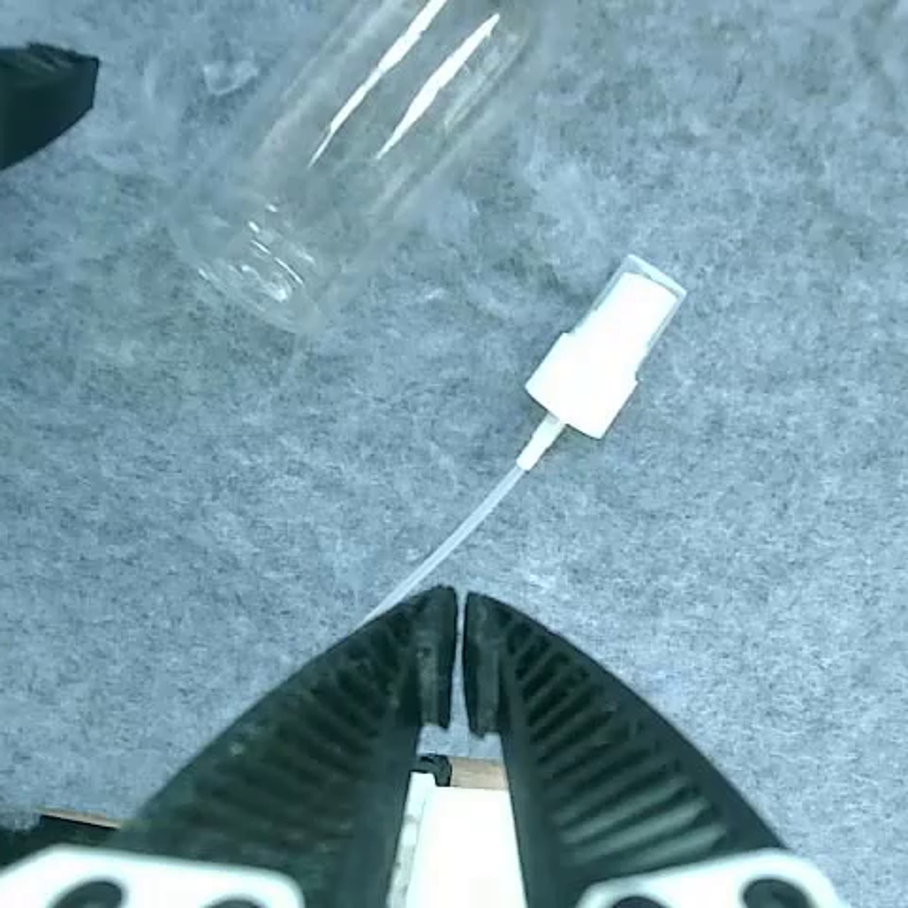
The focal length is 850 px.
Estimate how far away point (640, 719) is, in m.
0.10
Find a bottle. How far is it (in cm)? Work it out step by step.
Location: (341, 146)
Endpoints: (299, 61), (436, 183)
Apparent size = sqrt((436 - 299)^2 + (183 - 61)^2) = 183 px
True size: about 4.1 cm
Distance from the camera = focal length * true size / apparent size = 850 * 4.1 / 183 = 19.0 cm
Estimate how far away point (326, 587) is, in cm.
24.0
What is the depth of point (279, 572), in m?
0.24
